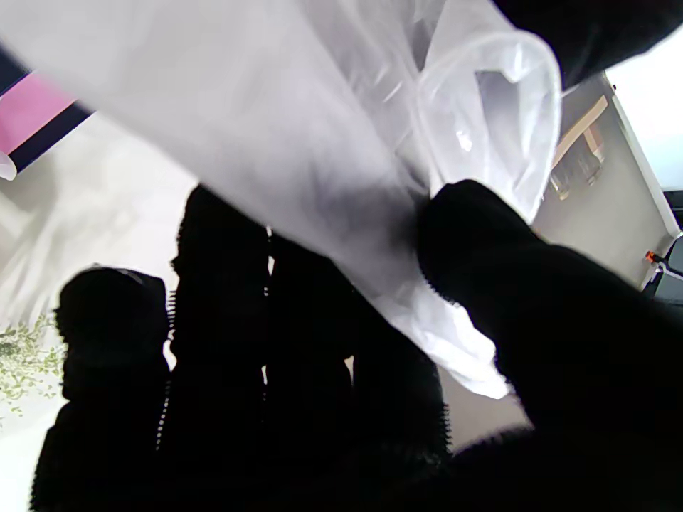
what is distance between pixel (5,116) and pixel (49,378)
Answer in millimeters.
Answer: 410
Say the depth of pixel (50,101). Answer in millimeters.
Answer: 292
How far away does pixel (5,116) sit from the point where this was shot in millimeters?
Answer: 283
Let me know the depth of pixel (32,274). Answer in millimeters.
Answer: 504
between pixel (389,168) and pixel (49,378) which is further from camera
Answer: pixel (49,378)
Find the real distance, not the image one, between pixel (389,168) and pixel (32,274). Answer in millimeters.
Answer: 608
